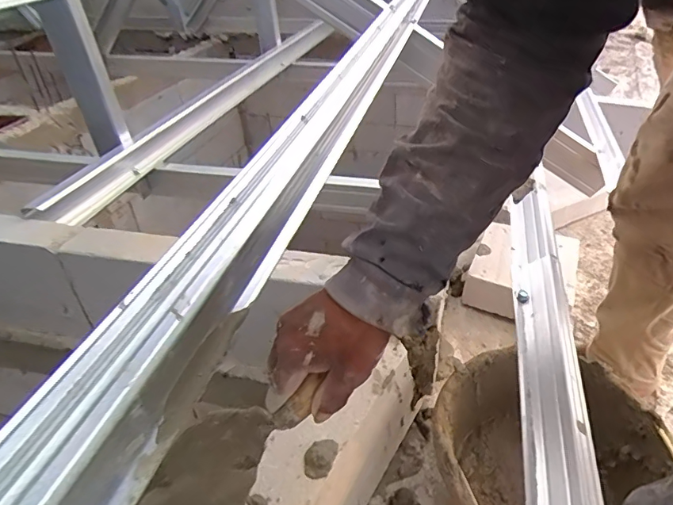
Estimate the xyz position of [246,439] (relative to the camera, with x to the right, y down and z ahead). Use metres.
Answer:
(-0.073, 0.154, 0.392)

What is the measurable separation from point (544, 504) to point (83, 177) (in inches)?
35.45

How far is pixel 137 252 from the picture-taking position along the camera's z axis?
72.1 centimetres

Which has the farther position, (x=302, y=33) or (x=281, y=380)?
(x=302, y=33)

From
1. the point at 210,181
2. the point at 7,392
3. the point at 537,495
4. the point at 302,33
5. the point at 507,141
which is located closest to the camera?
the point at 537,495

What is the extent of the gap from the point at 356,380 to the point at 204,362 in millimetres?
137

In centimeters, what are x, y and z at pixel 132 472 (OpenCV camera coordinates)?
(-7.6, 8.3, 18.5)

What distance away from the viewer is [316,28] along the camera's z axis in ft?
6.562

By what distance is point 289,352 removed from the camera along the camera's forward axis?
32.0 cm

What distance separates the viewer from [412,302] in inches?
12.82

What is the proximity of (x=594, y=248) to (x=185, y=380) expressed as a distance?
1143 mm

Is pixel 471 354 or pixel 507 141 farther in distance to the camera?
pixel 471 354

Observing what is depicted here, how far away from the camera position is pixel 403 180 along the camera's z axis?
316mm

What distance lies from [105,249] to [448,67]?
1.974ft

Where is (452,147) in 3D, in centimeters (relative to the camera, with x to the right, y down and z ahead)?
(7.6, -6.8, 29.8)

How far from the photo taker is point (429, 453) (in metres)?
0.688

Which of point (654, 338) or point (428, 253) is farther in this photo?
point (654, 338)

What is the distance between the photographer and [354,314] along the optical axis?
1.022 feet

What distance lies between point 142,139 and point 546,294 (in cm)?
94.2

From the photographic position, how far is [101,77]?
1.242 metres

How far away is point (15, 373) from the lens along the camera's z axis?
1.019m

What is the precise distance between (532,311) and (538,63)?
194 millimetres

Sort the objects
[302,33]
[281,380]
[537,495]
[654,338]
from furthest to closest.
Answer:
[302,33]
[654,338]
[281,380]
[537,495]
